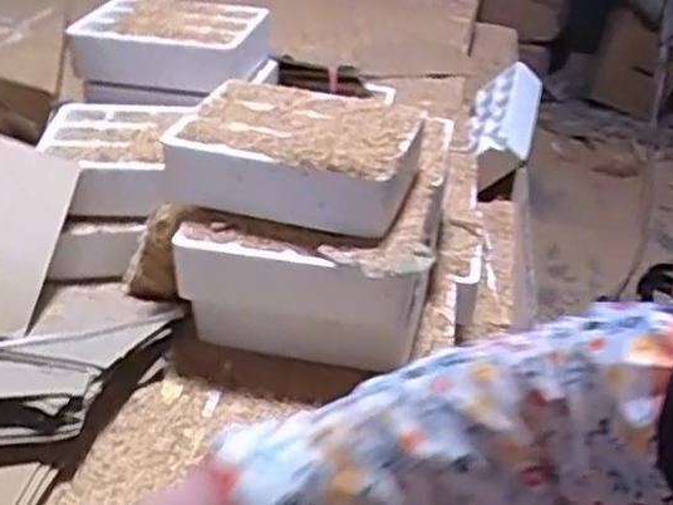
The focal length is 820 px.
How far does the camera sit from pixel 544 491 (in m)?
0.368

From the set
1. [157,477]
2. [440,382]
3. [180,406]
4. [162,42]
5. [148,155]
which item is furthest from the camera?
[162,42]

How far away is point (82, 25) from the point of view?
1.196 meters

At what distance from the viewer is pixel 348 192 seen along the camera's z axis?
811 mm

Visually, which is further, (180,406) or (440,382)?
(180,406)

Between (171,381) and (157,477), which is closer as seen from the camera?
(157,477)

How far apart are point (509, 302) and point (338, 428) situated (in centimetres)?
109.1

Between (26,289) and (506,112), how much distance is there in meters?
1.148

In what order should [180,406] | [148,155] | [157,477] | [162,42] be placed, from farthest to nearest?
[162,42]
[148,155]
[180,406]
[157,477]

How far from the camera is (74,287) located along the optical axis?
1.008 m

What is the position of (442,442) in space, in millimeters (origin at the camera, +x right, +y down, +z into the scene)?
(46, 83, 354)

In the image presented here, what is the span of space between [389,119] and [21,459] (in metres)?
0.503

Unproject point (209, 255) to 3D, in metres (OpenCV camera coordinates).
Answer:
(-0.129, 0.003, 0.830)

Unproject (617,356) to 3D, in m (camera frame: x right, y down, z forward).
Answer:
(0.112, 0.041, 0.326)

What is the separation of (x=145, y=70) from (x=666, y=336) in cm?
99.2

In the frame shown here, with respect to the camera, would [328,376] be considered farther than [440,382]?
Yes

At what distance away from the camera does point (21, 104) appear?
104.7cm

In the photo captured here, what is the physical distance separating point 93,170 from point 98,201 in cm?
4.7

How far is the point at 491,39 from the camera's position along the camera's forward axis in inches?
93.05

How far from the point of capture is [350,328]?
843 mm

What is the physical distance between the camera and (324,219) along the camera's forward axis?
85.8 cm

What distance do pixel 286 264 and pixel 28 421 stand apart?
0.279 meters

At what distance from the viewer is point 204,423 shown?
2.719 ft
